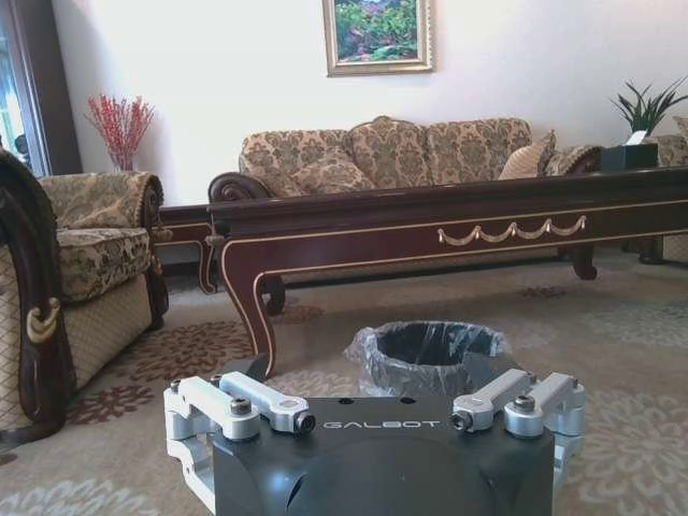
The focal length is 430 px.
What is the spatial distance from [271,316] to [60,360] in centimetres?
90.5

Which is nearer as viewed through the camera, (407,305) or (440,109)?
(407,305)

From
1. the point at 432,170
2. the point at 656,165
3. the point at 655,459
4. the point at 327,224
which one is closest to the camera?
the point at 655,459

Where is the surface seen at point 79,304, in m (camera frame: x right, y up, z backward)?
(-0.742, -0.113, -1.171)

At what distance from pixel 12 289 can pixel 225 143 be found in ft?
7.725

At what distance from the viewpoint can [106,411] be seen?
110.0 centimetres

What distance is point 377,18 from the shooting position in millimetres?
3052

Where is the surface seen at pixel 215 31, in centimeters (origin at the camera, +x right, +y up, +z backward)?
(-91.6, 163.1, -295.5)

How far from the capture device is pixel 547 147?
8.381 feet

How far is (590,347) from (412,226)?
65.0cm

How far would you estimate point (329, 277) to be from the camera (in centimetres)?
234.3

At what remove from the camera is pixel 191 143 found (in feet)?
10.028

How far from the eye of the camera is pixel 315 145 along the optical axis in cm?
284.6

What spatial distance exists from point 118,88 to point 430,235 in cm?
277.4

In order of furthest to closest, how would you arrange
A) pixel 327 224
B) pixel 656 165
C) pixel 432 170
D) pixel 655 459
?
pixel 432 170 > pixel 656 165 > pixel 327 224 > pixel 655 459

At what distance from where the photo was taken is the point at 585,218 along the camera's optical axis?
4.101 ft

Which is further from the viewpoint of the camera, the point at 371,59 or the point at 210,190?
the point at 371,59

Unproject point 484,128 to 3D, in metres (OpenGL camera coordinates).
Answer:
(0.972, 0.954, -2.974)

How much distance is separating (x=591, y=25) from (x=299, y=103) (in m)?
2.337

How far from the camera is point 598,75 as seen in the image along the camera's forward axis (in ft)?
10.856

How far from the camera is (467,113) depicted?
10.617 ft

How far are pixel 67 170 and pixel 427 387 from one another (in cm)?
298.9

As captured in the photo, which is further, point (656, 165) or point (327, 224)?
point (656, 165)
